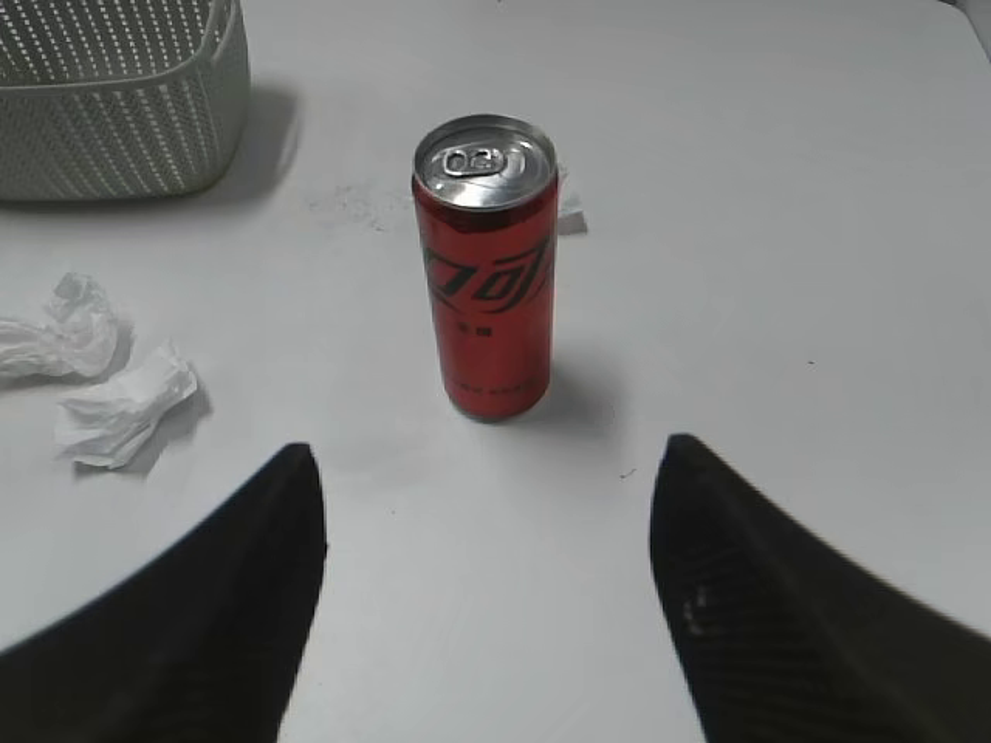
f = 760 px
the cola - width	52 mm
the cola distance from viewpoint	289 mm
